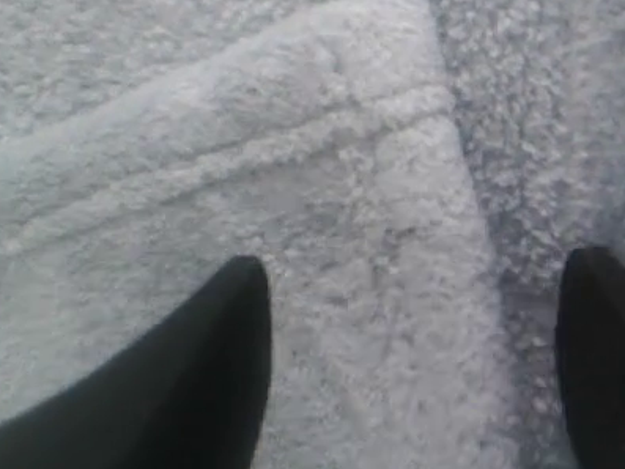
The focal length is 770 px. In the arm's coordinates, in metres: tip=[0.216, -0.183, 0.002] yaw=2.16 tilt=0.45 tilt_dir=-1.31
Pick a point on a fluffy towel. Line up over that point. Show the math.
Fluffy towel: at (299, 150)
Spot straight below the gripper: (434, 334)
Gap right in the image ≈ -0.025 m
Gap up in the image ≈ 0.027 m
Image right, in the arm's axes = (cos(yaw), sin(yaw)) = (cos(2.16), sin(2.16)) = (-0.556, 0.831)
Image up, in the arm's axes = (-sin(yaw), cos(yaw)) = (-0.831, -0.556)
Move = gap right × image right + gap up × image up = -0.025 × (-0.556, 0.831) + 0.027 × (-0.831, -0.556) = (-0.009, -0.036) m
Target = tip + move = (0.216, -0.183) + (-0.009, -0.036) = (0.207, -0.219) m
Distance to move = √((-0.009)² + (-0.036)²) = 0.037 m
Already lined up (within 0.02 m)? 0.037 ≥ 0.02, so no
